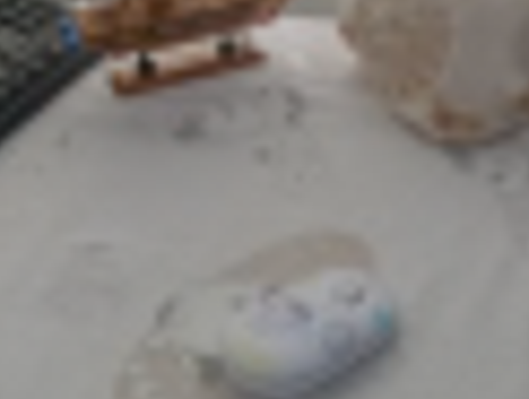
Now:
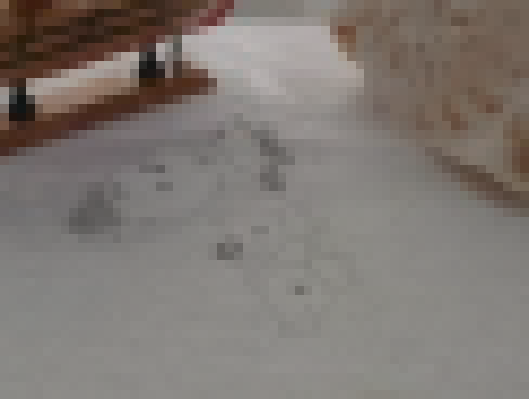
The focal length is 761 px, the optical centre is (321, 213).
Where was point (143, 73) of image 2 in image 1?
[222, 51]
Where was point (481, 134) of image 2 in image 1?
[416, 100]
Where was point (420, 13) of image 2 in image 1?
[386, 27]
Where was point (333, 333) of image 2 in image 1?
[313, 200]
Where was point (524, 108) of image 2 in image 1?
[441, 87]
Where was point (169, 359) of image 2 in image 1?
[225, 205]
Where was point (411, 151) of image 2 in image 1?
[379, 109]
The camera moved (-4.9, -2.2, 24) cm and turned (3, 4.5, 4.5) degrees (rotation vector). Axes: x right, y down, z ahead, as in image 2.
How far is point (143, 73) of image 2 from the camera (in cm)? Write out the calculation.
In image 1: (222, 51)
Lens distortion: too large to triangulate
Estimated depth ~ 38.8 cm
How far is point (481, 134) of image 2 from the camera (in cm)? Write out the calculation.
In image 1: (416, 100)
Lens distortion: small
Corrected for the turn = (416, 100) rotated by (-3, -4.5, -4.5) degrees = (348, 136)
Shift in x = 348 - 481 = -133 px
Pixels from centre = 348 - 321 = 27 px
Depth = (focal length * move right - pixels from centre * move ahead) / shift = (761 * (-4.9) - 27 * 24) / (-133) = (-3728.9 - 648) / (-133) = -4376.9 / (-133) = 32.9 cm
